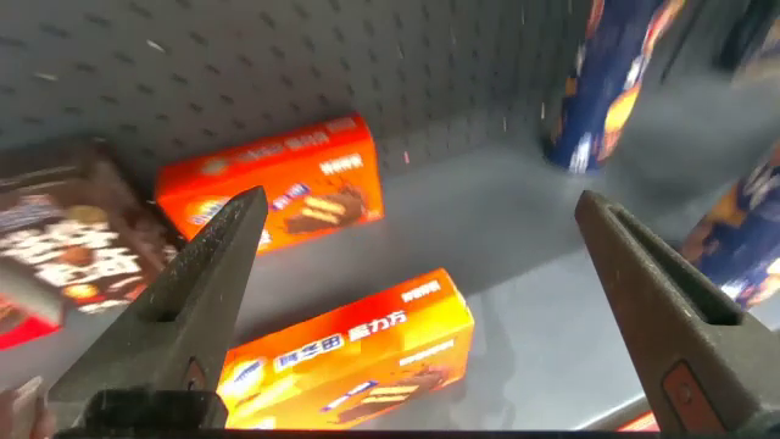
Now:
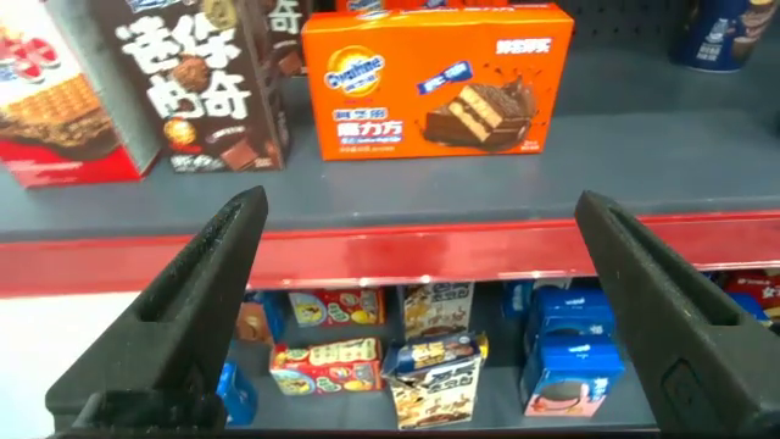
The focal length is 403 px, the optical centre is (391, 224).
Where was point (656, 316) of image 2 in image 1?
on the gripper
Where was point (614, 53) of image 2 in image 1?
[492, 159]
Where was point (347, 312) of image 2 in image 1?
out of view
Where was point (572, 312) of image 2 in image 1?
hidden
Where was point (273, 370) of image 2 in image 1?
out of view
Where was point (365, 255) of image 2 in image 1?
out of view
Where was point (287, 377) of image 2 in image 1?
out of view
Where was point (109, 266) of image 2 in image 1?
out of view
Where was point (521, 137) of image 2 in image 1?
[439, 382]
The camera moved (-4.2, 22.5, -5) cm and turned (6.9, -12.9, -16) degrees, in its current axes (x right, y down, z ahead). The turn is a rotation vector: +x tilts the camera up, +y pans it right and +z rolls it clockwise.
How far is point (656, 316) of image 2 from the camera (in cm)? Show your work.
Match in image 1: it moves with the camera, so can't triangulate
Depth by eye: about 8.6 cm
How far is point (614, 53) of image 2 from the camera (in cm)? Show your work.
Match in image 1: (492, 159)
Lens distortion: small
Corrected for the turn = (492, 159) rotated by (-6.9, 12.9, 16) degrees = (602, 250)
Shift in y = 250 - 53 = 197 px
Pixels from centre = 250 - 224 = 26 px
Depth = (focal length * move down - pixels from centre * move ahead) / shift = (403 * 22.5 - 26 * (-5)) / 197 = (9067.5 - (-130)) / 197 = 9197.5 / 197 = 46.7 cm
